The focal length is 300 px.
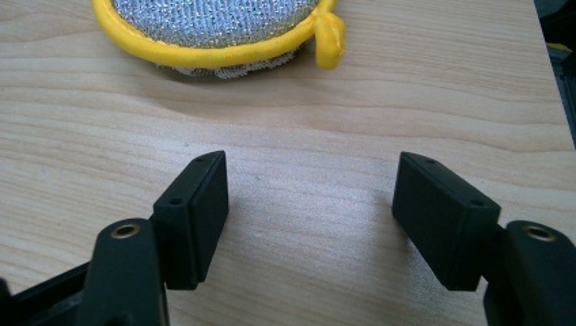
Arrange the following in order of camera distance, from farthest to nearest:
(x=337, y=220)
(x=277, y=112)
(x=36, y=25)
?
1. (x=36, y=25)
2. (x=277, y=112)
3. (x=337, y=220)

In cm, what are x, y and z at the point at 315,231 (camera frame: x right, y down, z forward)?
(1.0, 2.4, 10.5)

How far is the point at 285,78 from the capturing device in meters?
0.139

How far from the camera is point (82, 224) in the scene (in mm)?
105

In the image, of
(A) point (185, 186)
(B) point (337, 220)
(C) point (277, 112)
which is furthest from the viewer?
(C) point (277, 112)

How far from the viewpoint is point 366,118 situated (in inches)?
5.05

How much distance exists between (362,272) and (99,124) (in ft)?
0.397

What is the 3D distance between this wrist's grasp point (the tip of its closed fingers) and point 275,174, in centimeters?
1.4

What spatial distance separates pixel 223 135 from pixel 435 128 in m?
0.090

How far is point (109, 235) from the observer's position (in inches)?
2.40

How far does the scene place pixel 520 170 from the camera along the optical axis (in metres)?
0.117

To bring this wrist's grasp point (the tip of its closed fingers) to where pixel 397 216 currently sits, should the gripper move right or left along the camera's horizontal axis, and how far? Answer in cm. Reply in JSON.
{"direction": "right", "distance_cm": 3.0}

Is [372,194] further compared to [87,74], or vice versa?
[87,74]

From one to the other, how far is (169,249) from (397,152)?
9.3 cm

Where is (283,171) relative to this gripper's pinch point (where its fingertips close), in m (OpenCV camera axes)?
(-0.010, -0.005, 0.003)

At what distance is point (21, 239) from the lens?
0.336 feet

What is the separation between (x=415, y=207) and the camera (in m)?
0.083

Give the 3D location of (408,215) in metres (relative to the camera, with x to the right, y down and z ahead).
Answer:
(0.036, 0.015, 0.087)

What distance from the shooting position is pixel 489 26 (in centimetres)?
15.8

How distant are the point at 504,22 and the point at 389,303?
0.164m

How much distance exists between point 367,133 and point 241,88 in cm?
6.0

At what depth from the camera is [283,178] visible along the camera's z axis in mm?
114

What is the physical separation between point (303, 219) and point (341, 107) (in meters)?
0.054

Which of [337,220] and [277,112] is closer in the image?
[337,220]

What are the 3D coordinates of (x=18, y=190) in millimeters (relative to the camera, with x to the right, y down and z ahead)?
(-102, 10, 111)

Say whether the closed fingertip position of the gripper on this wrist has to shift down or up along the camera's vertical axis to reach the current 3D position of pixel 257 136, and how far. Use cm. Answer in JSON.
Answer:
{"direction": "up", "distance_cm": 2.0}

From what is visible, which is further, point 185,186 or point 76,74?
point 76,74
